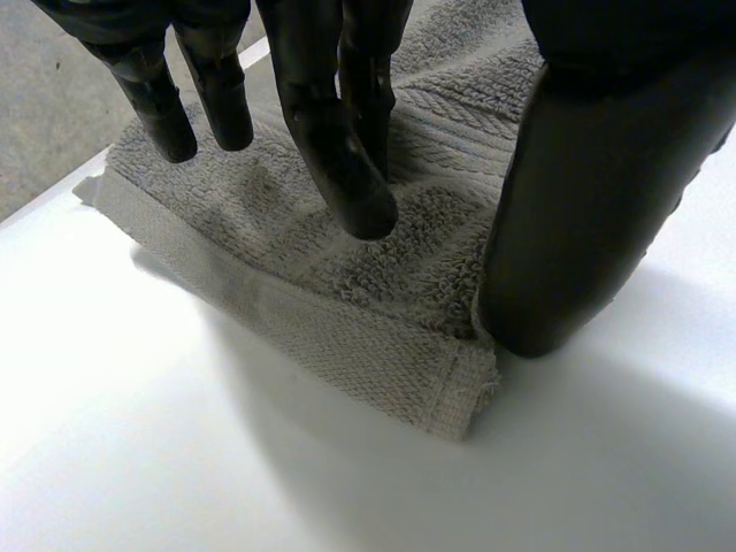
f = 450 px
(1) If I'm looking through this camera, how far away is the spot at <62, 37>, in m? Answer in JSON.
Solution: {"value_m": 0.531}
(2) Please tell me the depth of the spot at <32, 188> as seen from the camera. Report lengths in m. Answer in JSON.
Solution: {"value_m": 0.561}
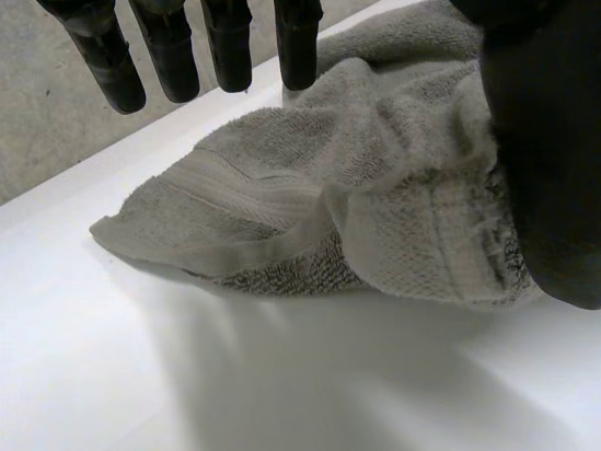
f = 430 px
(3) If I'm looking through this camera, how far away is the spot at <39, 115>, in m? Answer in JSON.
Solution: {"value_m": 0.591}
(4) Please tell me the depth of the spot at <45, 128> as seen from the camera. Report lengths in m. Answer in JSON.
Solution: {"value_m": 0.599}
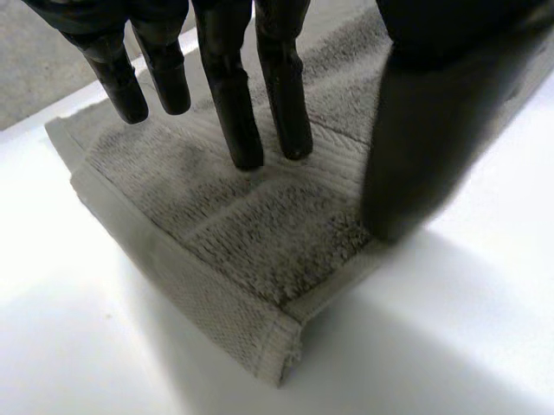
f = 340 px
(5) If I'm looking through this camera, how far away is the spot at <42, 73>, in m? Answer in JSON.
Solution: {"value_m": 0.567}
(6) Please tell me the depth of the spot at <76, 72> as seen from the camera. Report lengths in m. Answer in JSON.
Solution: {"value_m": 0.596}
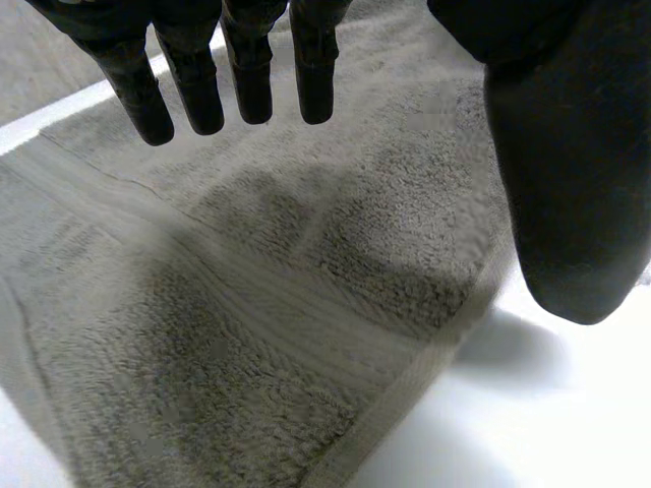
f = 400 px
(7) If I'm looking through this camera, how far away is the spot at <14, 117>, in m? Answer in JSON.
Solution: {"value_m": 0.575}
